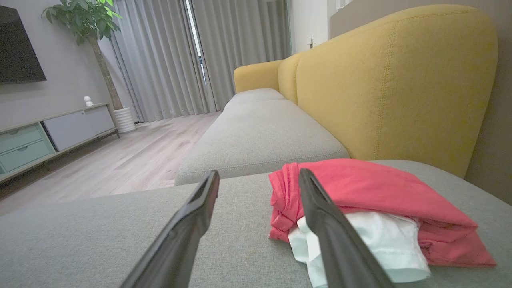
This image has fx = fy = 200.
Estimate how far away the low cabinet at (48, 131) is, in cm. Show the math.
True size ~ 35.0 cm
Edges: (43, 119), (59, 154)
Size in the image = sqrt((59 - 43)**2 + (154 - 119)**2) = 38 px
Depth = focal length * true size / size in the image = 200 * 35.0 / 38 = 184.2 cm
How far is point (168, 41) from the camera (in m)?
3.202
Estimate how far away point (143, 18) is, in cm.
307.4
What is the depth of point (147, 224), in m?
0.311
